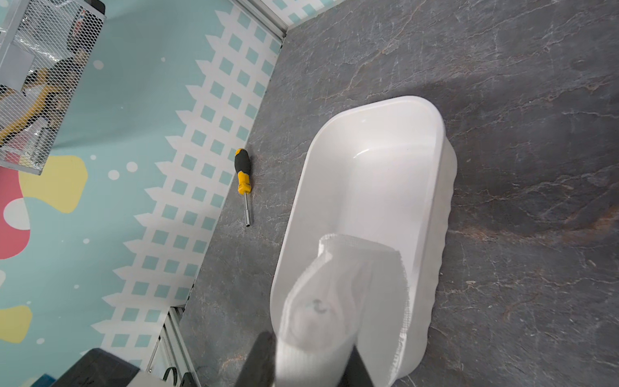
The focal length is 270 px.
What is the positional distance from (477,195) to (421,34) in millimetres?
221

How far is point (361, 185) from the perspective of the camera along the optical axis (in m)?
0.35

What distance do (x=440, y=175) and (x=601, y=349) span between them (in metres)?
0.14

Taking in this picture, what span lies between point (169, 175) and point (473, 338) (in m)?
0.64

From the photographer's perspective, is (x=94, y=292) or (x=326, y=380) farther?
(x=94, y=292)

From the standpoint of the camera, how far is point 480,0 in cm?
31.2

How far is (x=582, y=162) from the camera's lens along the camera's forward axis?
208 mm

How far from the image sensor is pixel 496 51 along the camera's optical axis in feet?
0.92

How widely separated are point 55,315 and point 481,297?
754 mm

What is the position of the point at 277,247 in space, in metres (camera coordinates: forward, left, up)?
(0.439, 0.053, -0.082)

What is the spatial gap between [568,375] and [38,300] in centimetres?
79.0

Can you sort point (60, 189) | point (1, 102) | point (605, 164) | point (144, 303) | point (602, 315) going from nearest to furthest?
point (602, 315) → point (605, 164) → point (1, 102) → point (60, 189) → point (144, 303)

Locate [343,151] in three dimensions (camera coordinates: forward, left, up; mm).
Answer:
(352, -42, 50)

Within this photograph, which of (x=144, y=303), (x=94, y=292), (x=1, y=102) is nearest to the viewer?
(x=1, y=102)

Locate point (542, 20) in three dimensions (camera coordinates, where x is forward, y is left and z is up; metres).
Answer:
(0.259, -0.212, 0.146)

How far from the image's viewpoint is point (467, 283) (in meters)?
0.24

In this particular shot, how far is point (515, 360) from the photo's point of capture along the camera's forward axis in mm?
200

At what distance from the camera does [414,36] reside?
367 millimetres

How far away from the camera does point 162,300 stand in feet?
2.19

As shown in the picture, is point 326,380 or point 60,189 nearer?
point 326,380

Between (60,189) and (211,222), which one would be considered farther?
(211,222)

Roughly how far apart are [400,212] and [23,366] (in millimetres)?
773

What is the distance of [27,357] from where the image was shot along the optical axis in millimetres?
524
